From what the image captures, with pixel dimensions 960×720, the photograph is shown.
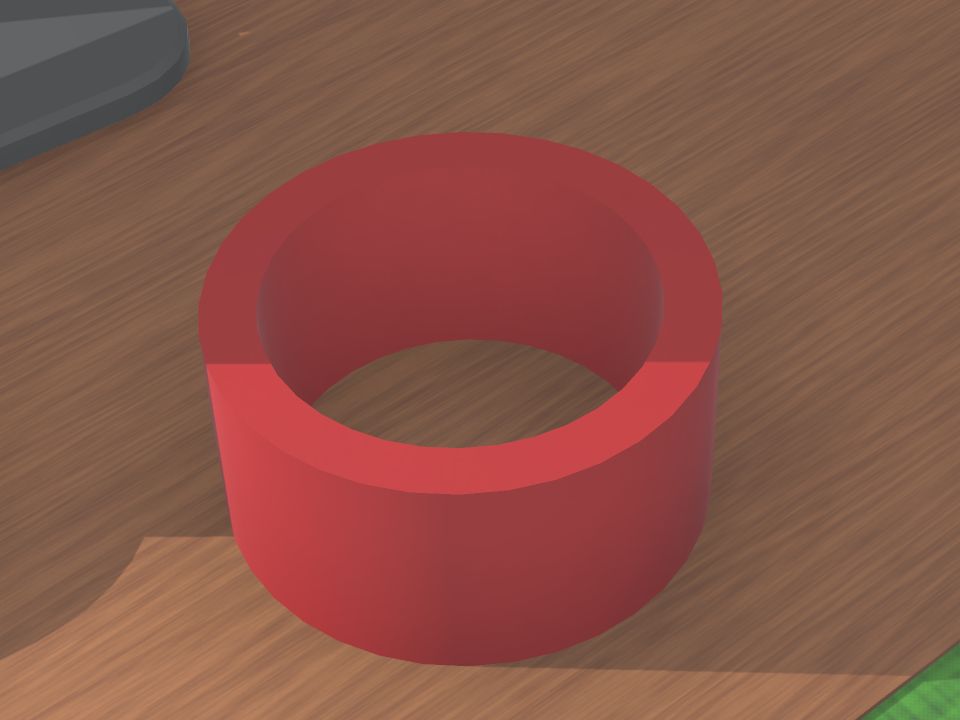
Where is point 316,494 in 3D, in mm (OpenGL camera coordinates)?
(-29, -24, -396)

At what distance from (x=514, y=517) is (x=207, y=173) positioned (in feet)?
0.538

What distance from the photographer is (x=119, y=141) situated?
1.744ft

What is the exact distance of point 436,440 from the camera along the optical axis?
46.1cm

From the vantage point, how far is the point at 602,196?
1.442 feet

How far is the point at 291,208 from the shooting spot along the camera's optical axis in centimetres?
44.0

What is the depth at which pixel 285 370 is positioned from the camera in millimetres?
451

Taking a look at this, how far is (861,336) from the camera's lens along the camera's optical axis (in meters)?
0.478

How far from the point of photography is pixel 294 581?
1.381 ft

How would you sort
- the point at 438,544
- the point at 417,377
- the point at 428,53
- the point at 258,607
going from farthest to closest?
1. the point at 428,53
2. the point at 417,377
3. the point at 258,607
4. the point at 438,544

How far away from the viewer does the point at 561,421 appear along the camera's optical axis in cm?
46.3

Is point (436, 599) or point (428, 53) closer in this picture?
point (436, 599)

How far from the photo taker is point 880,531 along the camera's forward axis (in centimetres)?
44.0

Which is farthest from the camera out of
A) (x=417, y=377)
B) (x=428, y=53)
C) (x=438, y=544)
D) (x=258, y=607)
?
(x=428, y=53)

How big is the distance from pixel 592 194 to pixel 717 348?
0.046 m

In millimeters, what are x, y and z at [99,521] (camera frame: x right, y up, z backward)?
(-75, -32, -448)

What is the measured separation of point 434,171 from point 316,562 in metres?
0.085

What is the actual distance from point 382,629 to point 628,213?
0.093 m

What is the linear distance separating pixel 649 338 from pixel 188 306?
108mm

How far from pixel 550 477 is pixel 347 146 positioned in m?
0.162

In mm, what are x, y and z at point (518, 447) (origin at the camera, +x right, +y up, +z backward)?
(7, -15, -393)

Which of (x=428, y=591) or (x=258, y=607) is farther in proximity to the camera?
(x=258, y=607)
